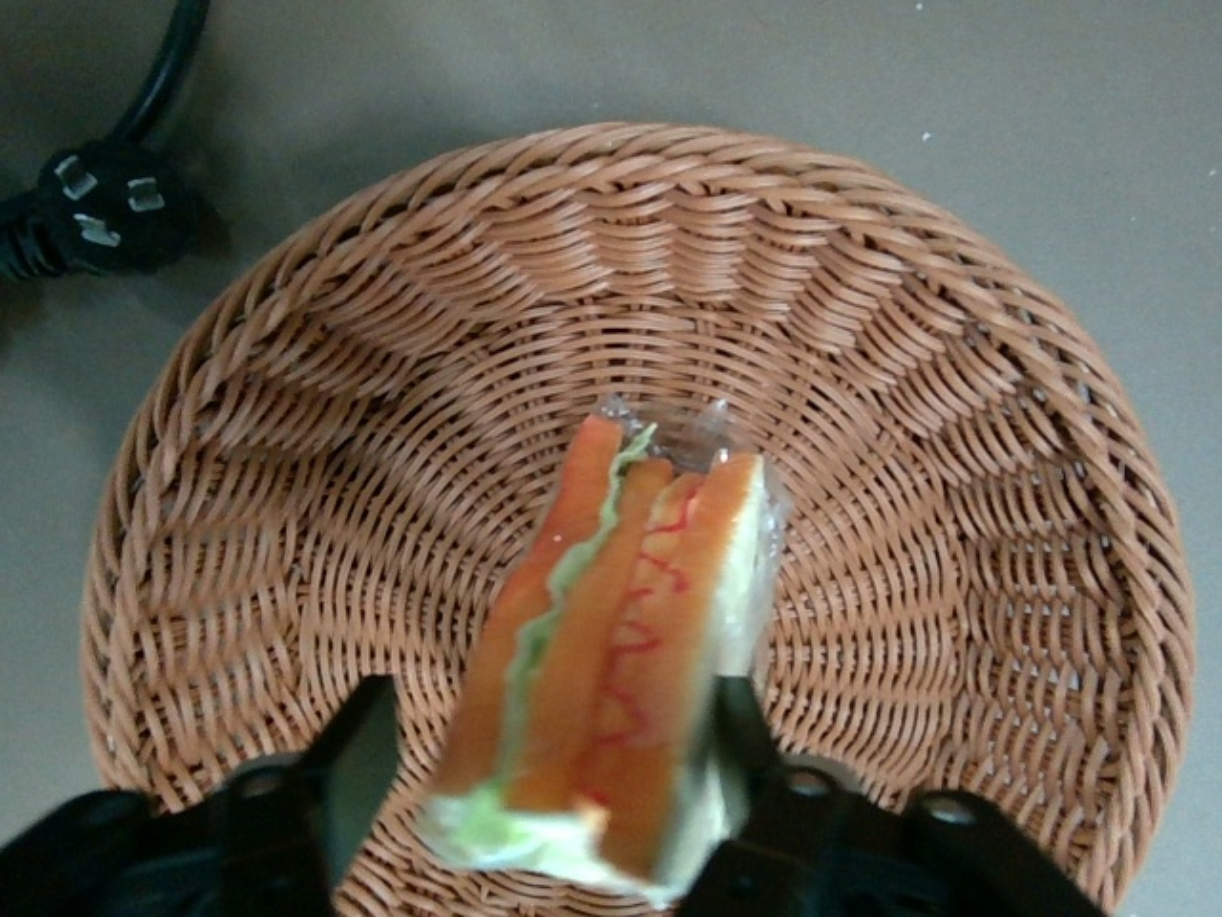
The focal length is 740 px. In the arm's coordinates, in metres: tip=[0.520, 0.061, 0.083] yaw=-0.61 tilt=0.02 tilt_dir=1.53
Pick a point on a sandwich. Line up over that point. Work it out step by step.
Sandwich: at (621, 660)
Spot straight below the gripper: (561, 705)
Error right in the picture ≈ 0.013 m
Error up in the picture ≈ 0.019 m
Picture right, in the arm's axes = (cos(yaw), sin(yaw)) = (cos(-0.61), sin(-0.61)) = (0.820, -0.573)
Picture up, in the arm's axes = (-sin(yaw), cos(yaw)) = (0.573, 0.820)
Move = error right · picture right + error up · picture up = 0.013 · (0.820, -0.573) + 0.019 · (0.573, 0.820) = (0.022, 0.008) m
New position = tip + move = (0.520, 0.061) + (0.022, 0.008) = (0.542, 0.069) m
Distance to move = √(0.022² + 0.008²) = 0.023 m
Lined up already (within 0.02 m)? 0.023 ≥ 0.02, so no
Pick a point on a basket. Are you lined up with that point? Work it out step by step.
Basket: at (287, 497)
Spot straight below the gripper: (561, 705)
Error right in the picture ≈ -0.087 m
Error up in the picture ≈ 0.036 m
Picture right, in the arm's axes = (cos(yaw), sin(yaw)) = (cos(-0.61), sin(-0.61)) = (0.820, -0.573)
Picture up, in the arm's axes = (-sin(yaw), cos(yaw)) = (0.573, 0.820)
Move = error right · picture right + error up · picture up = -0.087 · (0.820, -0.573) + 0.036 · (0.573, 0.820) = (-0.051, 0.079) m
New position = tip + move = (0.520, 0.061) + (-0.051, 0.079) = (0.469, 0.140) m
Distance to move = √((-0.051)² + 0.079²) = 0.094 m
Lined up (within 0.02 m)? 0.094 ≥ 0.02, so no
